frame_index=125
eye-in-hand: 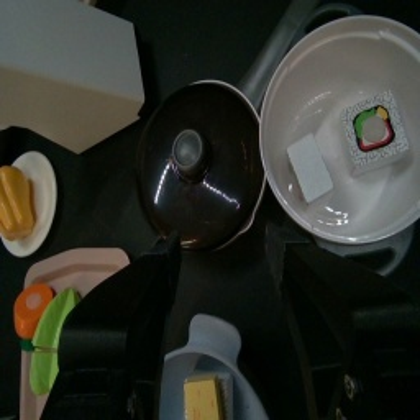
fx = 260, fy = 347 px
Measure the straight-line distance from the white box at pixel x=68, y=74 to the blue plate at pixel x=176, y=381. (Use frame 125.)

0.224 meters

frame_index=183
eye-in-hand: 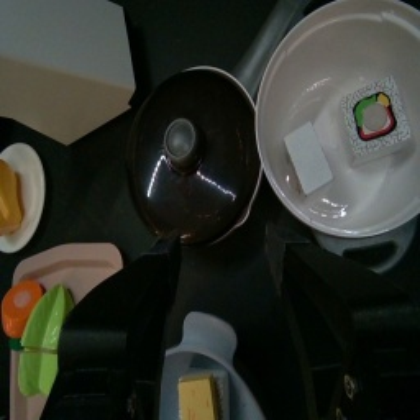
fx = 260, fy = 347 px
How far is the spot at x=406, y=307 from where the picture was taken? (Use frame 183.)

0.072 meters

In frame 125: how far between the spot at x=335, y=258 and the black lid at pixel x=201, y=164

0.124 meters

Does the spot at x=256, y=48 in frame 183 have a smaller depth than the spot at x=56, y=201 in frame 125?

yes

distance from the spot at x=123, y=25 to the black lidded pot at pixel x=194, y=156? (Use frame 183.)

0.157 meters

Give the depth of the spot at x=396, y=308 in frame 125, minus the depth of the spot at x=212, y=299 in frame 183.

-0.164 meters

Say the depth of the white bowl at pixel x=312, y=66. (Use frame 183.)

0.198 meters

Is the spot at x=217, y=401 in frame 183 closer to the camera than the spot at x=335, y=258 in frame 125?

no

